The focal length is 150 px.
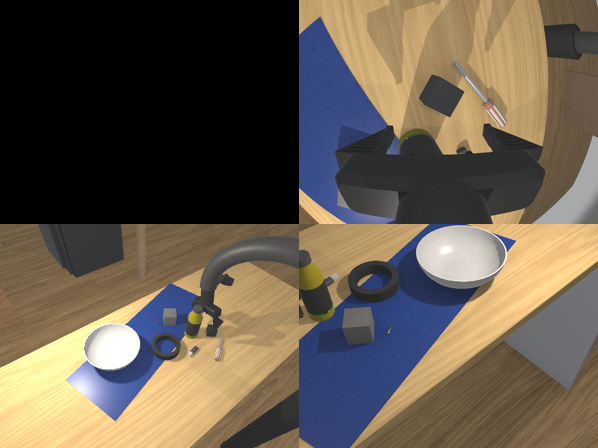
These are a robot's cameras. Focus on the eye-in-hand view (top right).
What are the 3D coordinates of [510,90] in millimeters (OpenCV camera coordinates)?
(101, -35, 233)

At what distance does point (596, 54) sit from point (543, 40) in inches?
5.81

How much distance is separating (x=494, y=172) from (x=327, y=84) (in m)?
0.185

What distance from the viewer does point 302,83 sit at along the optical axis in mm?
121

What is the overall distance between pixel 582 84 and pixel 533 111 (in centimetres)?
190.1

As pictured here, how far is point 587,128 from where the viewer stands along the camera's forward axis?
4.689ft

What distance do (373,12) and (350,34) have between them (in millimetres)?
36

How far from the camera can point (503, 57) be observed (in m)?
0.210

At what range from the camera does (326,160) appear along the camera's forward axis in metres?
0.158

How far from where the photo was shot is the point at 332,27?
4.69 inches

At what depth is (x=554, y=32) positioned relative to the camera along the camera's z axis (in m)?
0.279

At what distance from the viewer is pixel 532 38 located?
8.71 inches

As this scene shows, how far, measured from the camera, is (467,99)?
20.8 centimetres

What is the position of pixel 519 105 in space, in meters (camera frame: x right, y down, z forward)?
(0.126, -0.011, 0.251)

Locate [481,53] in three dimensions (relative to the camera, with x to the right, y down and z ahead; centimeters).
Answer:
(4.6, -7.9, 19.5)

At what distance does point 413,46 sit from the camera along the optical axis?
0.162 meters

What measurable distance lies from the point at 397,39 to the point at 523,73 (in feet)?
0.667
